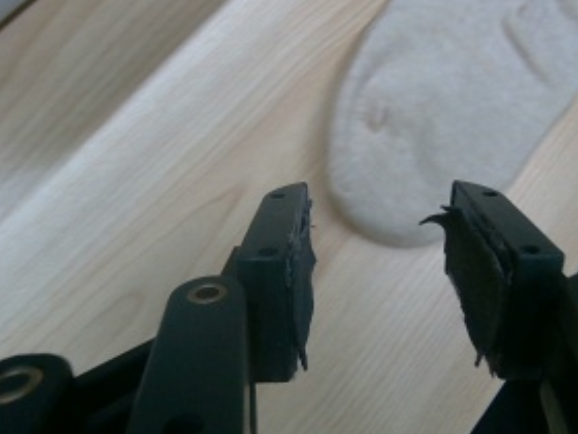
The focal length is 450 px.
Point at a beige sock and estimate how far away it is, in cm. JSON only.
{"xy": [482, 48], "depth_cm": 18.7}
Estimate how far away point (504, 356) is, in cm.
8.3
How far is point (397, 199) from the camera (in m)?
0.173
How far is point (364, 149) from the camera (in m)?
0.172
